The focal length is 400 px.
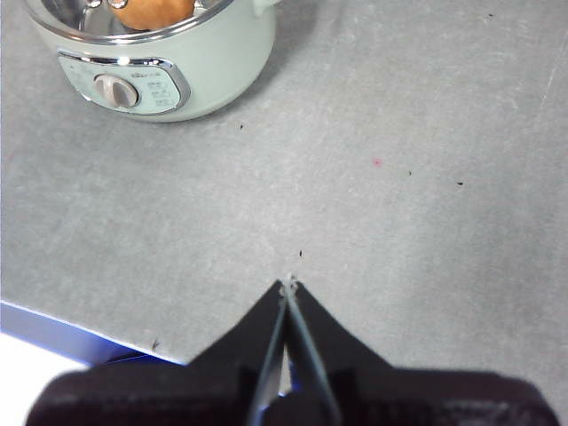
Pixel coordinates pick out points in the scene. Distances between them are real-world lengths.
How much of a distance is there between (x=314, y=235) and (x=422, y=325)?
0.134 metres

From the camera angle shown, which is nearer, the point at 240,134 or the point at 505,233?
the point at 505,233

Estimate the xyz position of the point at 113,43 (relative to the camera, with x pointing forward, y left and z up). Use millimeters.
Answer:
(335, 148, 141)

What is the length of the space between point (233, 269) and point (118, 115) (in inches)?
9.23

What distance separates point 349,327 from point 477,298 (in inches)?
4.97

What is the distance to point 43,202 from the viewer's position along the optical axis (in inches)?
17.03

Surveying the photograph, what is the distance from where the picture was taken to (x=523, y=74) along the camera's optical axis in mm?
478

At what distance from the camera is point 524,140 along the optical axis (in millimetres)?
447

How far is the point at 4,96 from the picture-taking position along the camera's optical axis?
1.591 ft

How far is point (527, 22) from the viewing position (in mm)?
507

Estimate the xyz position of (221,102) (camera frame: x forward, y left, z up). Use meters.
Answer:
(0.436, 0.076, 0.119)

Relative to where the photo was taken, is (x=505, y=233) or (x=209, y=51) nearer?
(x=209, y=51)

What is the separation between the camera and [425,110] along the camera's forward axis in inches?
18.27

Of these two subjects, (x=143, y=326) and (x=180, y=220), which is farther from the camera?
(x=180, y=220)

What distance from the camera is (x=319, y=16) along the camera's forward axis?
51.9 centimetres

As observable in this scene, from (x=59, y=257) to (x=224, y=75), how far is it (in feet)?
0.819

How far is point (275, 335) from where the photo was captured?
0.095m

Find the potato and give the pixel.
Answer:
(155, 11)
